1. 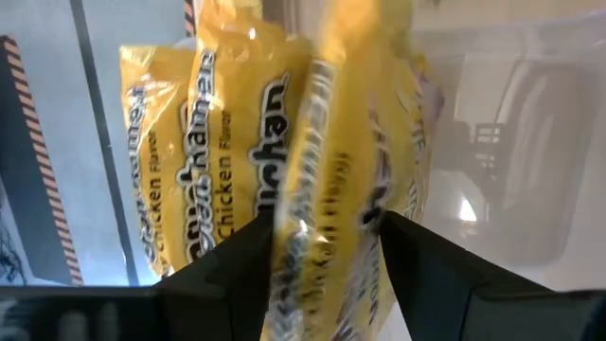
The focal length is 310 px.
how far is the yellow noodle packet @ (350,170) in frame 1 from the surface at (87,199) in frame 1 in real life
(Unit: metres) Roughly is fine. 1.99 m
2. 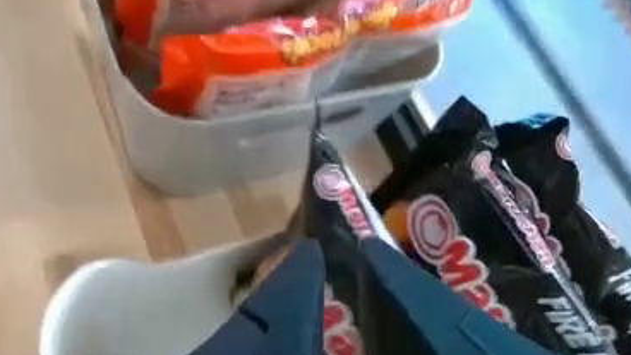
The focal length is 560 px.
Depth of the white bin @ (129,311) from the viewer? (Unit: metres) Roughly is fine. 0.18 m
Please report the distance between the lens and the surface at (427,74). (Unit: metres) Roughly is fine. 0.24 m
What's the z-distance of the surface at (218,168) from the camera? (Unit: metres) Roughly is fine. 0.25 m
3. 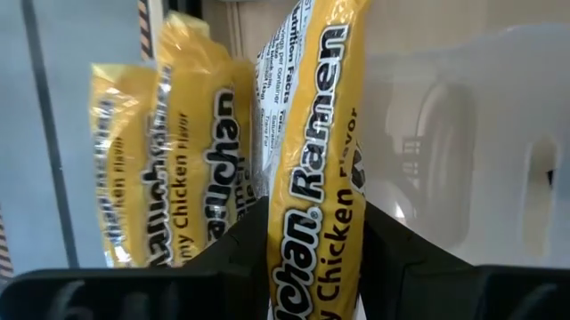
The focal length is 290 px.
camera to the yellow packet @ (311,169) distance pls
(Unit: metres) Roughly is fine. 0.07 m
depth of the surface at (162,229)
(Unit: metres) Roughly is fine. 0.12 m
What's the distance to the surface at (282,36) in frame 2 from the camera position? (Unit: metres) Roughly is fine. 0.18 m
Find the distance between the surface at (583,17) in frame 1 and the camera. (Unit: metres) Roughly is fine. 0.14 m
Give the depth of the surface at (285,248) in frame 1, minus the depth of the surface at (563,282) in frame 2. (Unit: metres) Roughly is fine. -0.09 m
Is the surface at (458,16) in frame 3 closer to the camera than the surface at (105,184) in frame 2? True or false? true
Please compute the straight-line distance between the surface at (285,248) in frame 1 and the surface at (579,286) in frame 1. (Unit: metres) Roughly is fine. 0.18 m
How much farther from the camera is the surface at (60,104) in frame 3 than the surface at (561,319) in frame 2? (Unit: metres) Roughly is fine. 1.16 m
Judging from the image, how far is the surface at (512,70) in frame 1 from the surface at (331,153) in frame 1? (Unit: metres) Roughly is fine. 0.13 m
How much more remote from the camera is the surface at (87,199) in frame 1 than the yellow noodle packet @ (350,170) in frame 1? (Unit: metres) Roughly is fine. 1.58 m
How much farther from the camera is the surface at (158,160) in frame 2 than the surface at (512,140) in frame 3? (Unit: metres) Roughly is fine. 0.06 m
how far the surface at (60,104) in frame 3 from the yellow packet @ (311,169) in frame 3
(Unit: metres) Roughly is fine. 1.67 m
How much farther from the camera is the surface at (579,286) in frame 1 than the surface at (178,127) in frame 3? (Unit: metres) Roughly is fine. 0.06 m
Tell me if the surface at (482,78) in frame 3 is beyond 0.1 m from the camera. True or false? true
